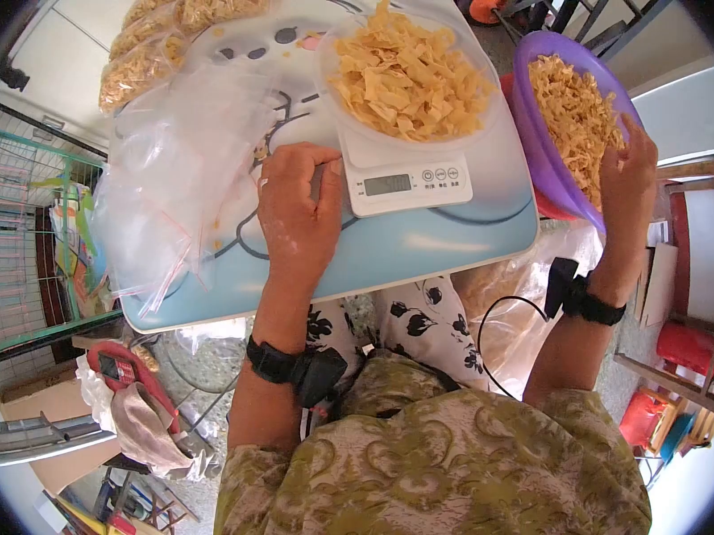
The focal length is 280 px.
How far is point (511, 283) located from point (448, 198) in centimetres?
29.4

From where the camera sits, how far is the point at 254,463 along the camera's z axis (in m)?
0.22

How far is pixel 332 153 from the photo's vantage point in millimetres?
255

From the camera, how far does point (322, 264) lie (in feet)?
0.79

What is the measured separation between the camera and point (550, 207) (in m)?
0.38

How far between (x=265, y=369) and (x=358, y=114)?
0.803 ft

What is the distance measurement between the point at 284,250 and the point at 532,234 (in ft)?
0.99

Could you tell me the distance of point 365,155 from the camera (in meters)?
0.24

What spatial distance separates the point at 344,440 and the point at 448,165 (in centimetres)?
30.1

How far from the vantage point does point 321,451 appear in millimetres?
215

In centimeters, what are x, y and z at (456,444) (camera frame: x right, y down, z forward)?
(8.5, 15.2, 18.9)

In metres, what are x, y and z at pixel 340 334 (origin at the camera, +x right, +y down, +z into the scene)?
(-0.023, 0.093, 0.373)

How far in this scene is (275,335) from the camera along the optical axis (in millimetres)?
245

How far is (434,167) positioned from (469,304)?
30.5 cm

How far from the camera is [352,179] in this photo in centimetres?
26.6

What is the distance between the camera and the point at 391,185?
0.27 metres

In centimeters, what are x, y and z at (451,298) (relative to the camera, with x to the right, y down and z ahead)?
(13.6, 4.5, 37.9)
